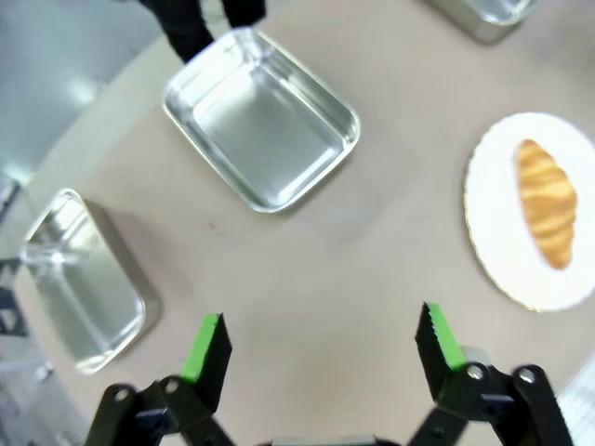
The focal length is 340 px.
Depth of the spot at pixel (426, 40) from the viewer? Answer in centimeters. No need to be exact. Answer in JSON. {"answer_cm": 34}
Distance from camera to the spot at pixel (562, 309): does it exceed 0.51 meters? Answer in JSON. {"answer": false}
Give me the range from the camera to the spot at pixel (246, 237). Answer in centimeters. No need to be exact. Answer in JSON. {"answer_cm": 34}
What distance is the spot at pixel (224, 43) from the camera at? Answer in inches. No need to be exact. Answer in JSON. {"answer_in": 12}
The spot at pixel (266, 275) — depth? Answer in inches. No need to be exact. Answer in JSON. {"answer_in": 13}
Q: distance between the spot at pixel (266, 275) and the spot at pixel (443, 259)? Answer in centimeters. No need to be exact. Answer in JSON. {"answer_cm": 18}
